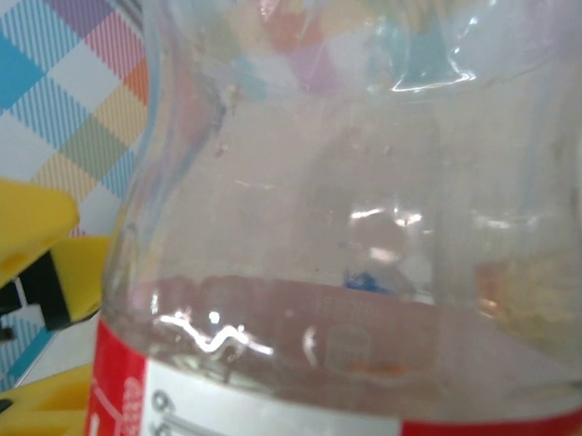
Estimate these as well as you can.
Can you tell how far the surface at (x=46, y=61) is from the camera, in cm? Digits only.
58.6
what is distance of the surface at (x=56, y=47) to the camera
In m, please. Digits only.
0.593
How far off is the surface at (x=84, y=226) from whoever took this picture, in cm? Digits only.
66.4
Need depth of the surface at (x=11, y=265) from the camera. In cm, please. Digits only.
12.8
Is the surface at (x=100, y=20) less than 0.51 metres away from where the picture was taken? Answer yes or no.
no
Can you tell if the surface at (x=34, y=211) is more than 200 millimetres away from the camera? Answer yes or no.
no
